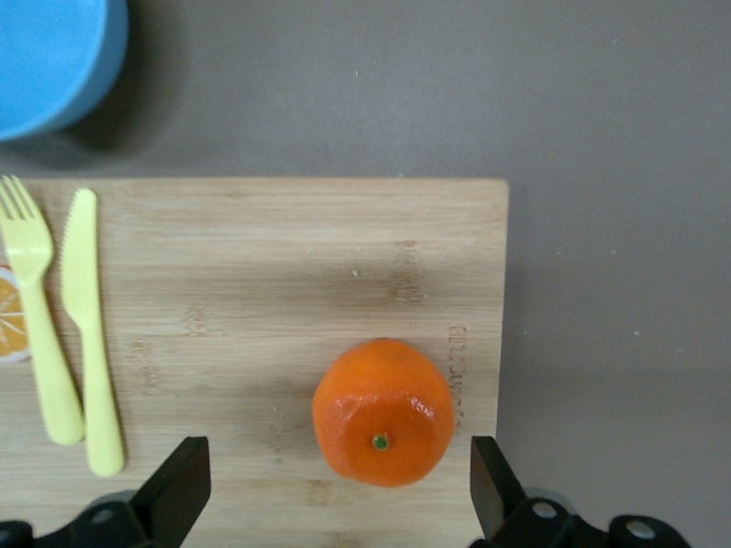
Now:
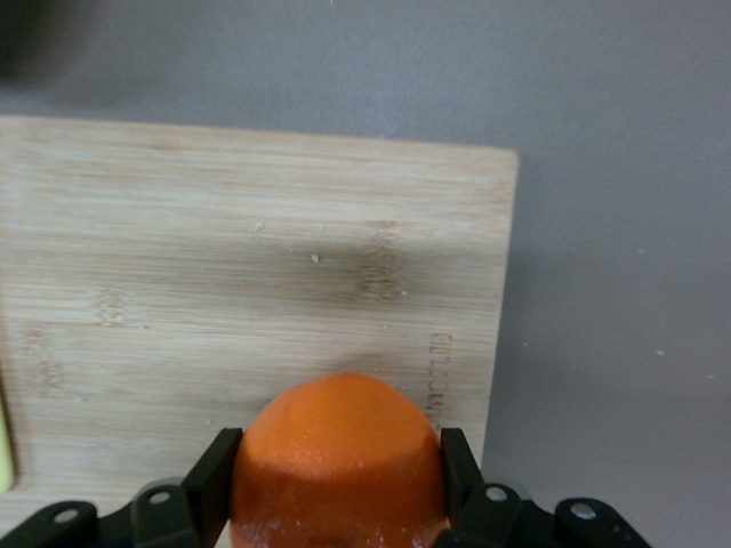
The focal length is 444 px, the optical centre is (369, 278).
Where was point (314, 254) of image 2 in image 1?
[354, 269]
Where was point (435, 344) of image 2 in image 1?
[453, 335]
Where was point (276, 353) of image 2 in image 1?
[327, 349]
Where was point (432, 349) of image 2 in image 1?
[450, 340]
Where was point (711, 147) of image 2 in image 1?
[662, 166]
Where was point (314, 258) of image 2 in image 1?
[354, 273]
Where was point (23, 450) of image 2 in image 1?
[130, 438]
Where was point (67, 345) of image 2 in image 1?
[163, 352]
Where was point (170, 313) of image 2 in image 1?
[243, 322]
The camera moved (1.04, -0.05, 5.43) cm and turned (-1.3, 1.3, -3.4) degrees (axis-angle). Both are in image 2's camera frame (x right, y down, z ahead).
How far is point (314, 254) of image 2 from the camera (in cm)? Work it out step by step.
Match in image 1: (354, 269)
Lens distortion: small
Without the rotation = (354, 269) rotated by (1.3, -1.3, 3.4) degrees = (345, 258)
Shift in x = 345 − 314 = 31 px
Pixels from centre = 345 − 369 = -24 px
Depth = (focal length × move right − pixels from centre × move ahead) / shift = (444 × 1.04 − (-24) × 5.43) / 31 = (461.76 − (-130.32)) / 31 = 592.08 / 31 = 19.1 cm
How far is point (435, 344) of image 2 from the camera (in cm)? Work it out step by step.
Match in image 1: (453, 335)
Lens distortion: small
Without the rotation = (453, 335) rotated by (1.3, -1.3, 3.4) degrees = (439, 329)
Shift in y = 329 − 344 = -15 px
Pixels from centre = 329 − 278 = 51 px
Depth = (focal length × move down − pixels from centre × move ahead) / shift = (444 × (-0.05) − 51 × 5.43) / (-15) = (-22.2 − 276.93) / (-15) = -299.13 / (-15) = 19.9 cm
